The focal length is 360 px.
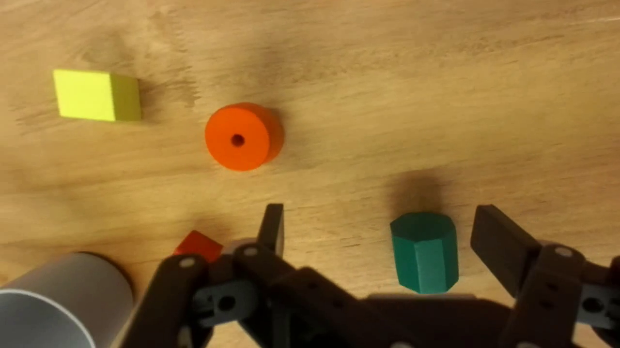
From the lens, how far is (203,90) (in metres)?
0.225

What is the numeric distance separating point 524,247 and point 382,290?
0.495 feet

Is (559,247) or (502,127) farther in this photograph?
(502,127)

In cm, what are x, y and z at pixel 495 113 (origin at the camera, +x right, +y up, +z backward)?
(11.0, 3.8, -21.2)

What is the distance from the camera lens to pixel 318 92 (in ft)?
0.717

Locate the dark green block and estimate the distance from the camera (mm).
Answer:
(426, 255), 207 mm

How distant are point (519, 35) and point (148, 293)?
0.716 ft

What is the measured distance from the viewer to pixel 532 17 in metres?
0.194

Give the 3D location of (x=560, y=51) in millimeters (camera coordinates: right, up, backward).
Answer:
(138, 69, -198)

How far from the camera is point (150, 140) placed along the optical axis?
0.240 metres

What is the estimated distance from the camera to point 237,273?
11.1 cm

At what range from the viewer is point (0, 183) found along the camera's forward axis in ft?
0.866

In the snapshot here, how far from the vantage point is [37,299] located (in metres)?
0.274

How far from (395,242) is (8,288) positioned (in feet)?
0.790

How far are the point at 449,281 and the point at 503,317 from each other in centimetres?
13.5

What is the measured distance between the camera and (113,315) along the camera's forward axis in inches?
10.14

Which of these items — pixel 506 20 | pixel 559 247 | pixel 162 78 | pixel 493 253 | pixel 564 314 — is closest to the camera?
pixel 564 314

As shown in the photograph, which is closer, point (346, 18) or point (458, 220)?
point (346, 18)
